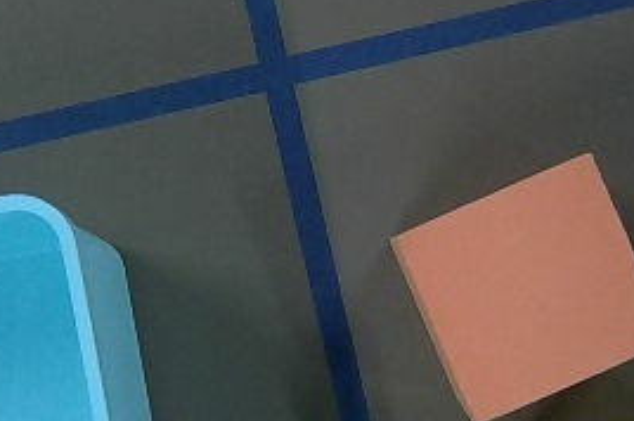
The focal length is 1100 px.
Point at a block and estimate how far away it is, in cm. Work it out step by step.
Pixel: (528, 287)
Edge pixels: (431, 333), (630, 246)
Apparent size = √((630 − 431)² + (333 − 246)²) = 217 px
Physical size ≈ 6.4 cm
Distance from the camera = focal length × physical size / apparent size = 1100 × 6.4 / 217 = 32.4 cm
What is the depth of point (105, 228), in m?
0.382
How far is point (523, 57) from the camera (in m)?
0.381
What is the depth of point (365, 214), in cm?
38.2
